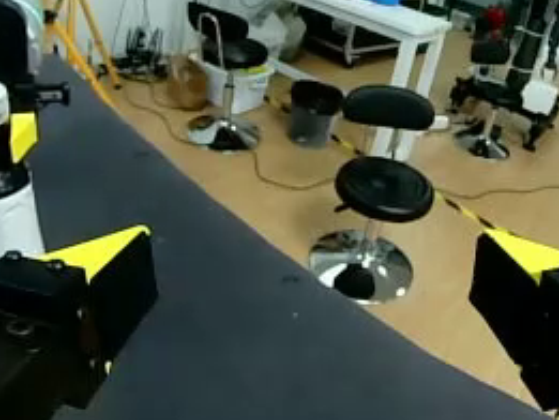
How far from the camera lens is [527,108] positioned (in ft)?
7.745

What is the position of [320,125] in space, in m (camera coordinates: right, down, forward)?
(0.192, -0.399, 2.105)

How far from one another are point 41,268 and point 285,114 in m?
2.383

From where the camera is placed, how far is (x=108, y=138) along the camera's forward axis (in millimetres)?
626

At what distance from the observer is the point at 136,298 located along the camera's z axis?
114 millimetres

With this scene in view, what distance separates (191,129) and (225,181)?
1.321ft

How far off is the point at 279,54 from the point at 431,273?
182.3 cm

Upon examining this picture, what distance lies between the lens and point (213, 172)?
6.286 ft

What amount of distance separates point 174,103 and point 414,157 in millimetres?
1292

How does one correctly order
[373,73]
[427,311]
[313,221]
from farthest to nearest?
[373,73]
[313,221]
[427,311]

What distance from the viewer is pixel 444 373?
0.380m

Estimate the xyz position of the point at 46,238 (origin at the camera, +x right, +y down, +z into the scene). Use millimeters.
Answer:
(-251, 45, 447)

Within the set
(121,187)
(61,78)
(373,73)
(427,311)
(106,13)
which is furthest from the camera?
(373,73)

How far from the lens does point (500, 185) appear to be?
2.074 m

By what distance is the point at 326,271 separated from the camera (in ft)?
4.936

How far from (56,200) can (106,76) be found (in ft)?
7.330

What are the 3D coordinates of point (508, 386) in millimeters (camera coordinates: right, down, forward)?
(650, 575, 1167)

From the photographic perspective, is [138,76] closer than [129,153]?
No

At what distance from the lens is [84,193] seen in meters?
0.519

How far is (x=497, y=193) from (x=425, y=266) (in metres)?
0.733

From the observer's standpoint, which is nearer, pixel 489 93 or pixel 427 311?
pixel 427 311

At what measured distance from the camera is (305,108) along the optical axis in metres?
2.071

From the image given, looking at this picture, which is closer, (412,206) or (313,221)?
(412,206)
